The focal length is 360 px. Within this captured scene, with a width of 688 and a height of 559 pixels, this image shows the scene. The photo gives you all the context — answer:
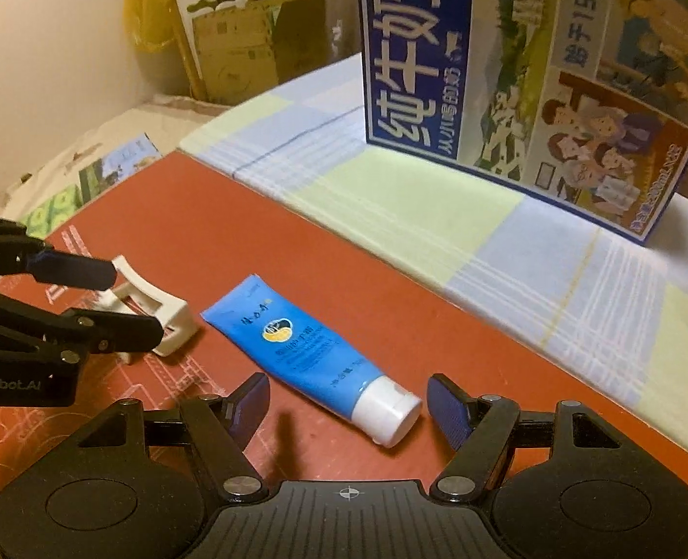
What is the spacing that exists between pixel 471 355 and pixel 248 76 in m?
1.127

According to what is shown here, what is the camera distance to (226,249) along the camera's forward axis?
0.846 ft

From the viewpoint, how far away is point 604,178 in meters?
0.222

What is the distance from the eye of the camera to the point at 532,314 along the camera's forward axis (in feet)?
0.668

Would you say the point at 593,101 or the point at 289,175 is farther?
the point at 289,175

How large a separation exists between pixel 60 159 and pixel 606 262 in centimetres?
165.6

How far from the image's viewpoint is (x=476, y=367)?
18.7 cm

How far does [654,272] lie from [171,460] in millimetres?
351

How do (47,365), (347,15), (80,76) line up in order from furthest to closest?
(347,15) > (80,76) > (47,365)

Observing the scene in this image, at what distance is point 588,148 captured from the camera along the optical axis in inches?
8.46

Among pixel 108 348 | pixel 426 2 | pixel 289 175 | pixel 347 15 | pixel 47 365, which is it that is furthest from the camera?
pixel 347 15

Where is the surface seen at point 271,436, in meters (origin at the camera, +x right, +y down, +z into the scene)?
(-0.036, 0.078, 0.169)

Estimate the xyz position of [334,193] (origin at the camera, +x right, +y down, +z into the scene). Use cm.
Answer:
(-0.8, -6.9, 28.9)

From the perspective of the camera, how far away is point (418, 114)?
0.282 meters

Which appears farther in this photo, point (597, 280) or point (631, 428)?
point (597, 280)

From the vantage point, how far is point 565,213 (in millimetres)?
262

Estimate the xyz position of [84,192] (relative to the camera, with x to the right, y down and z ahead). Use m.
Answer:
(-0.564, -0.196, 0.638)

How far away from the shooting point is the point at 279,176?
1.017ft

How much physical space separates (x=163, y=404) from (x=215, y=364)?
0.039 metres

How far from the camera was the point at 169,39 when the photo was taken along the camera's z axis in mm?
1072

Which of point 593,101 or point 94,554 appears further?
point 593,101

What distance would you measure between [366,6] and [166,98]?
1381 millimetres

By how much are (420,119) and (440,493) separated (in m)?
0.291
